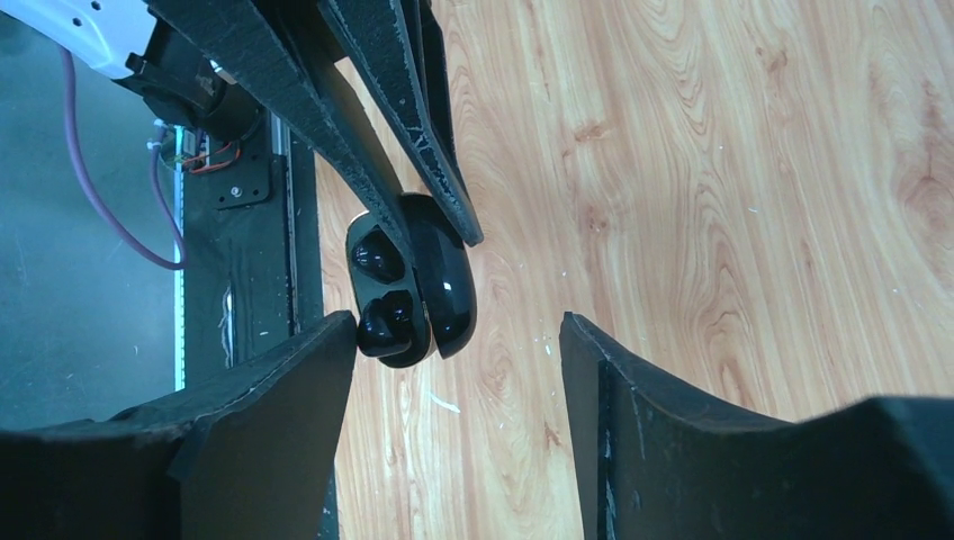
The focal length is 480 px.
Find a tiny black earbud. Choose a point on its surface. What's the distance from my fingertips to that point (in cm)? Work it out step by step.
Where the fingertips would meet: at (452, 325), depth ≈ 14.9 cm
Tiny black earbud: at (376, 255), depth ≈ 15.5 cm
Ahead = object depth - fingertip depth = 15.5 - 14.9 = 0.6 cm
Right of the fingertips ≈ -2.5 cm
Down from the fingertips ≈ -2.2 cm
Straight-line distance = √(ahead² + right² + down²) = √(0.6² + (-2.5)² + (-2.2)²) = 3.4 cm
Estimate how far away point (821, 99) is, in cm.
43.3
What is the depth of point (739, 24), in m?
0.459
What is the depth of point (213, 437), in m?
0.071
